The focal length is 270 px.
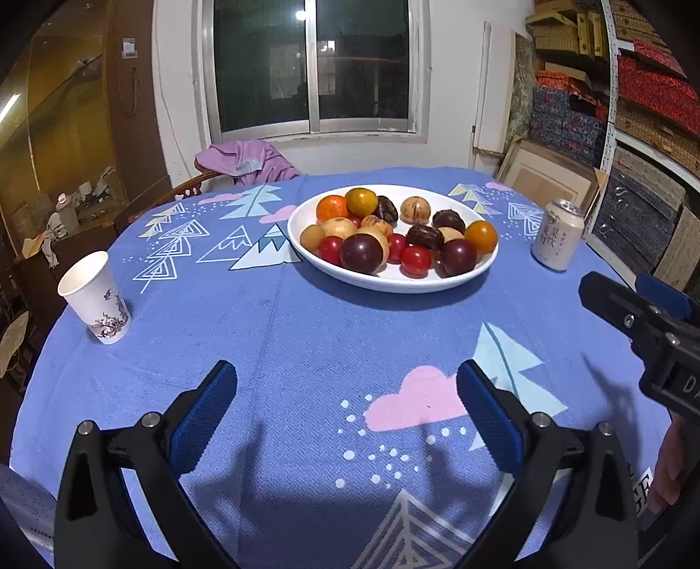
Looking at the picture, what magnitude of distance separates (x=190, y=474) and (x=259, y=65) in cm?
158.0

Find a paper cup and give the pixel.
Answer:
(96,298)

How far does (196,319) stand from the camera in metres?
0.24

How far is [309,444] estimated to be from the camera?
0.509ft

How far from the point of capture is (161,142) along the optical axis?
0.99 m

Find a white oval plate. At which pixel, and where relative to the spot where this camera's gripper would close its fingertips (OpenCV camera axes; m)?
(390, 282), offset (0.037, -0.039, 0.091)

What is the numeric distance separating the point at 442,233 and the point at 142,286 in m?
0.38

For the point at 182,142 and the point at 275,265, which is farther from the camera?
the point at 182,142

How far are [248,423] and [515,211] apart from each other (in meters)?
0.54

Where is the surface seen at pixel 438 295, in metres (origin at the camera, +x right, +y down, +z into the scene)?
(0.094, 0.007, 0.263)

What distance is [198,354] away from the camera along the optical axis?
209mm

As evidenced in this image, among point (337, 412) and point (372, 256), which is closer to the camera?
point (337, 412)

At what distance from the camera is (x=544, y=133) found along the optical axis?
101.5cm

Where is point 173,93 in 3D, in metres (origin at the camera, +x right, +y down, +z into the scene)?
(-0.843, -0.958, 0.848)

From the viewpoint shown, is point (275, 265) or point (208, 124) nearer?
point (275, 265)

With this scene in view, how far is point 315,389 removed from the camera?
188 mm

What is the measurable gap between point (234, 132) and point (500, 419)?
157.4 cm

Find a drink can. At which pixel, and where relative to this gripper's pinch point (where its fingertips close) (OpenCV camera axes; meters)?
(558, 234), offset (0.278, -0.105, 0.135)

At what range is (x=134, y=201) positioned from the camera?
31.84 inches

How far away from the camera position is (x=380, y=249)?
0.773 ft
